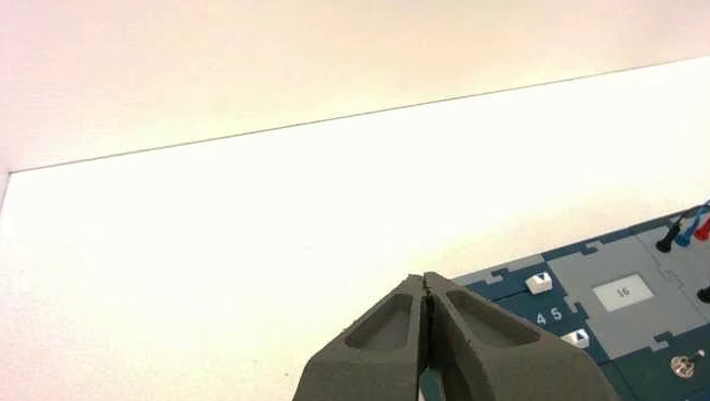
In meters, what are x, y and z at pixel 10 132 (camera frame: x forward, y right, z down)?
(0.596, -0.404, -0.081)

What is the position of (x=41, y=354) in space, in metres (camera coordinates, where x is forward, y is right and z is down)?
(0.467, -0.293, 0.145)

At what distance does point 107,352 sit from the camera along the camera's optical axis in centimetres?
46.5

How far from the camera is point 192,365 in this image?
454 millimetres

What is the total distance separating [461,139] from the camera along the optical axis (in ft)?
2.155

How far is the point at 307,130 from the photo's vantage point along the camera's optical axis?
2.214 ft

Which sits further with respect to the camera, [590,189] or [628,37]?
[628,37]

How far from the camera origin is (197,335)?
0.474 meters

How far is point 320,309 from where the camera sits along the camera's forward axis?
48.8 centimetres

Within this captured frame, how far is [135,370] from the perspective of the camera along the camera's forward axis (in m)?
0.453

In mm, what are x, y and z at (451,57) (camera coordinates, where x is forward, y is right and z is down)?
(667, 137, -200)

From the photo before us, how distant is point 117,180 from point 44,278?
0.481 feet

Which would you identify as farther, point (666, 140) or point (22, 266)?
point (666, 140)

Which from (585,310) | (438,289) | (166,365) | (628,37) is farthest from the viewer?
(628,37)

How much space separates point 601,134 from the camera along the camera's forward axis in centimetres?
66.1

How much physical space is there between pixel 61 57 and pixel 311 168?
0.974ft

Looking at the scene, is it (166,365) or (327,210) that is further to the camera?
(327,210)

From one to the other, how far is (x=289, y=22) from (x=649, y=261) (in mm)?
466

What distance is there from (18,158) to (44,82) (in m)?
0.123

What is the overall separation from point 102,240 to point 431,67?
468mm

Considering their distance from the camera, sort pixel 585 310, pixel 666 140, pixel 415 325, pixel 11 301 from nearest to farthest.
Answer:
pixel 415 325, pixel 585 310, pixel 11 301, pixel 666 140

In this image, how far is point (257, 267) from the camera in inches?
20.65

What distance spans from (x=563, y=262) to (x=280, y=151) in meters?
0.386
